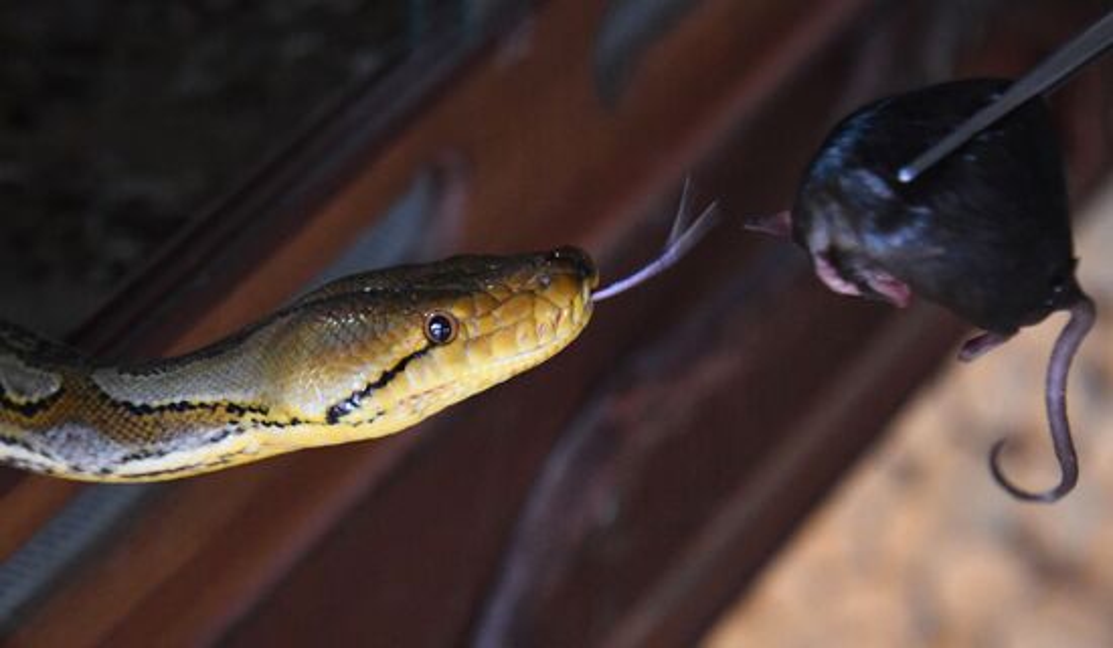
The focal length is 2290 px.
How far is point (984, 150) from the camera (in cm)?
50.4
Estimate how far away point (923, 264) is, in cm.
50.7
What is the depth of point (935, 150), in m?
0.500
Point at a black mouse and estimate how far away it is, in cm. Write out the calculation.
Location: (954, 225)
Edges: (857, 112), (1075, 480)
Size in pixels = √((1075 - 857)² + (480 - 112)²) = 428 px
Real size ≈ 9.5 cm
Depth = focal length · real size / size in pixels = 2290 · 9.5 / 428 = 50.8 cm
